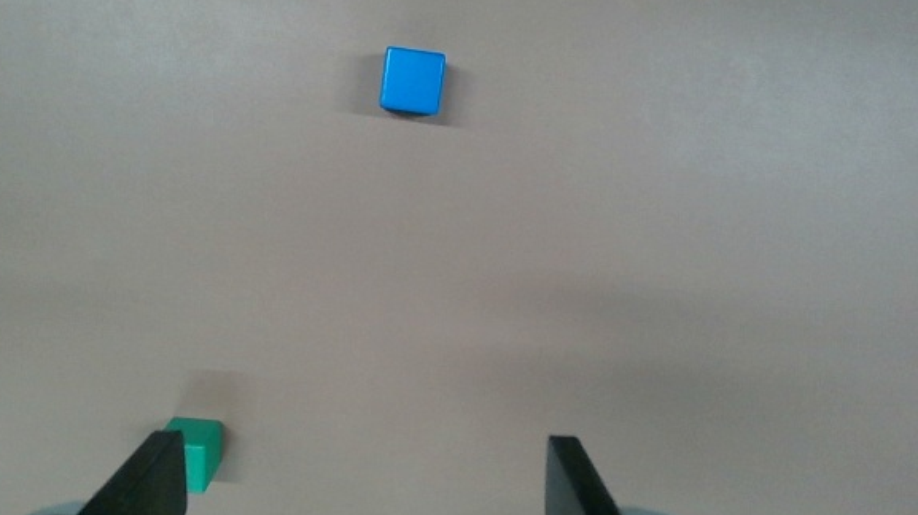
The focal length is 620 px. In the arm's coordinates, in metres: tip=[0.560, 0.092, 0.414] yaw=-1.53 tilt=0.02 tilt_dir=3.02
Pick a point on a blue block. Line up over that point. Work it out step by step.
Blue block: at (414, 72)
Where the gripper would land: (398, 230)
Error right in the picture ≈ 0.016 m
Error up in the picture ≈ 0.139 m
Picture right, in the arm's axes = (cos(yaw), sin(yaw)) = (cos(-1.53), sin(-1.53)) = (0.041, -0.999)
Picture up, in the arm's axes = (-sin(yaw), cos(yaw)) = (0.999, 0.041)
Move = error right * picture right + error up * picture up = 0.016 * (0.041, -0.999) + 0.139 * (0.999, 0.041) = (0.140, -0.010) m
Goal = tip + move = (0.560, 0.092) + (0.140, -0.010) = (0.700, 0.082) m
Distance to move = sqrt(0.140^2 + (-0.010)^2) = 0.140 m
Lined up before moving (within 0.02 m)? 0.140 >= 0.02, so no
